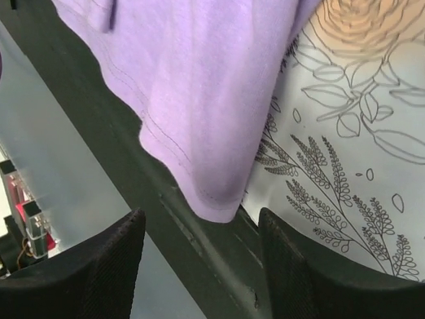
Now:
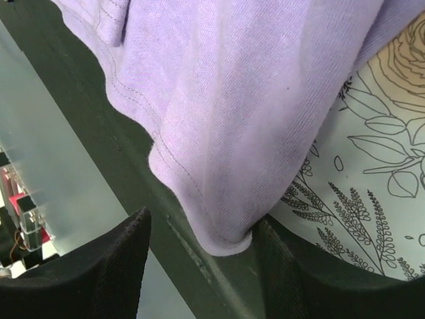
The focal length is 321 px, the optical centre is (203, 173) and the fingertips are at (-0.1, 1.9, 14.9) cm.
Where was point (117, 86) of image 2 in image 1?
[113, 70]
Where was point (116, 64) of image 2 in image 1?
[108, 50]
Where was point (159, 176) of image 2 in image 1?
[151, 151]
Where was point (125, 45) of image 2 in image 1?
[117, 31]
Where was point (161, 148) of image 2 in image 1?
[150, 125]
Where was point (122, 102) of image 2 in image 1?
[117, 85]
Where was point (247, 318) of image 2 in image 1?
[236, 286]
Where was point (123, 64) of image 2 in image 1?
[117, 49]
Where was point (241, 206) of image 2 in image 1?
[223, 162]
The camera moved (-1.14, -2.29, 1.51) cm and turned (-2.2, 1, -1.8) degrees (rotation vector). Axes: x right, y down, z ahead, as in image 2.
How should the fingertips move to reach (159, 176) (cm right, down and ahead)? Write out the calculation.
Match in image 1: (151, 151)
Lens distortion: small
Corrected for the turn = (151, 151) rotated by (2.2, -1, 1.8) degrees = (146, 137)
Parallax in y = 137 - 176 = -39 px
Pixels from centre = 137 - 173 = -36 px
Depth = (focal length * move down - pixels from centre * move ahead) / parallax = (321 * (-2.29) - (-36) * 1.51) / (-39) = (-735.09 - (-54.36)) / (-39) = -680.73 / (-39) = 17.5 cm
Right of the camera = (x - centre x) * depth / focal length = (159 - 203) * 17.5 / 321 = -2.4 cm
Down from the camera = (y - centre y) * depth / focal length = (176 - 173) * 17.5 / 321 = 0.2 cm
Offset = (right, down, depth) - fingertips = (-2.4, 0.2, 17.5) - (-0.1, 1.9, 14.9) = (-2.3, -1.7, 2.6) cm
If I closed now, would that point be between the fingertips? no
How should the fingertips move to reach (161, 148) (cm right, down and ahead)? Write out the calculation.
Match in image 1: (150, 125)
Lens distortion: small
Corrected for the turn = (150, 125) rotated by (2.2, -1, 1.8) degrees = (146, 110)
Parallax in y = 110 - 148 = -38 px
Pixels from centre = 110 - 173 = -63 px
Depth = (focal length * move down - pixels from centre * move ahead) / parallax = (321 * (-2.29) - (-63) * 1.51) / (-38) = (-735.09 - (-95.13)) / (-38) = -639.96 / (-38) = 16.8 cm
Right of the camera = (x - centre x) * depth / focal length = (161 - 203) * 16.8 / 321 = -2.2 cm
Down from the camera = (y - centre y) * depth / focal length = (148 - 173) * 16.8 / 321 = -1.3 cm
Offset = (right, down, depth) - fingertips = (-2.2, -1.3, 16.8) - (-0.1, 1.9, 14.9) = (-2.1, -3.2, 1.9) cm
If I closed now, would that point be between the fingertips? no
